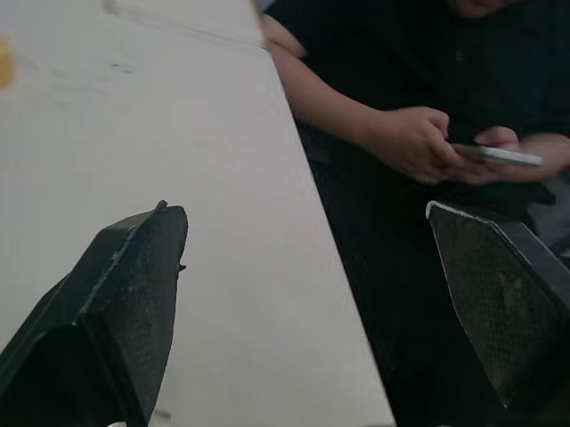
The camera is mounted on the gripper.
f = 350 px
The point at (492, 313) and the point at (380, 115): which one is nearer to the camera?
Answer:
the point at (492, 313)
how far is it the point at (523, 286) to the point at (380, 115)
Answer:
45.9 cm
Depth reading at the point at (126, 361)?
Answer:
6.0 cm
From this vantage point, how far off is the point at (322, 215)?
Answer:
21.6 cm
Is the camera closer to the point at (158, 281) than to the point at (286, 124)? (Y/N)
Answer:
Y
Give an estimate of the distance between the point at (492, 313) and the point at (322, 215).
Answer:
14.8 cm
